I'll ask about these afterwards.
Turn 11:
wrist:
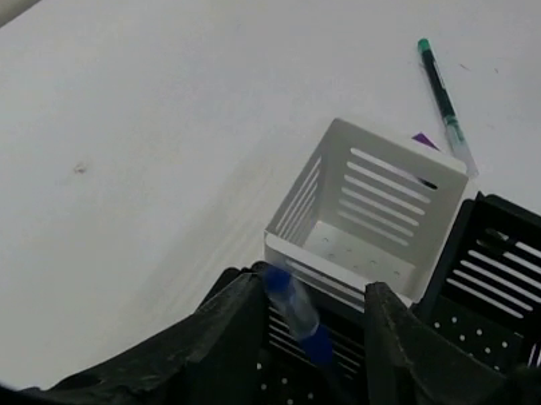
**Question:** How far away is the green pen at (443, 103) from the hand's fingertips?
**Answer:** Right now, the green pen at (443, 103) is 30.7 centimeters from the gripper tips.

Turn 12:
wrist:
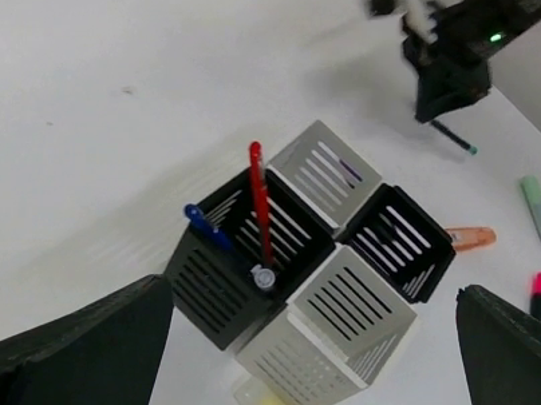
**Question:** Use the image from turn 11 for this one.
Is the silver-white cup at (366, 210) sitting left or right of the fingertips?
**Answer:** To line up with the silver-white cup at (366, 210), the gripper must shift right.

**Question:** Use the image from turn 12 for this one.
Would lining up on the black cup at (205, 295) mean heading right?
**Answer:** nope

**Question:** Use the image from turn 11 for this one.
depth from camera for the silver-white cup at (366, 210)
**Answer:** The depth at the silver-white cup at (366, 210) is 32.0 centimeters.

